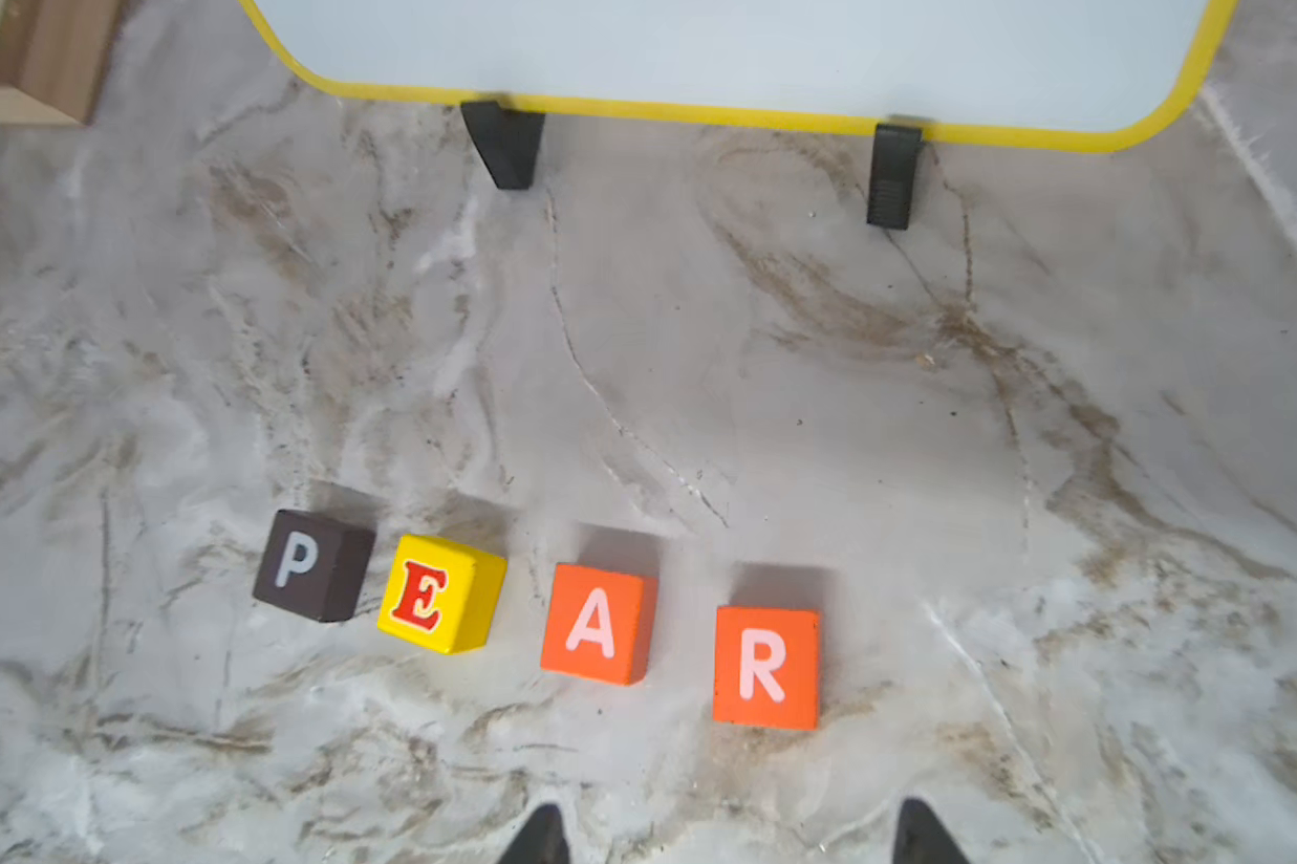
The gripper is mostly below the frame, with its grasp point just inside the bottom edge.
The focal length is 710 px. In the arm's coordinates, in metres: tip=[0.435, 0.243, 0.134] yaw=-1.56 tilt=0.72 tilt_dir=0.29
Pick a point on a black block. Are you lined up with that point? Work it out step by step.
Black block: at (309, 571)
Where the gripper would land if it went straight down: (829, 720)
Offset right in the image ≈ -0.170 m
Offset up in the image ≈ 0.040 m
Image right, in the arm's axes = (cos(yaw), sin(yaw)) = (cos(-1.56), sin(-1.56)) = (0.011, -1.000)
Image up, in the arm's axes = (-sin(yaw), cos(yaw)) = (1.000, 0.011)
Move = offset right × image right + offset up × image up = -0.170 × (0.011, -1.000) + 0.040 × (1.000, 0.011) = (0.038, 0.170) m
Target = tip + move = (0.435, 0.243) + (0.038, 0.170) = (0.473, 0.413) m
Distance to move = √(0.038² + 0.170²) = 0.174 m
Lined up (within 0.02 m)? 0.174 ≥ 0.02, so no
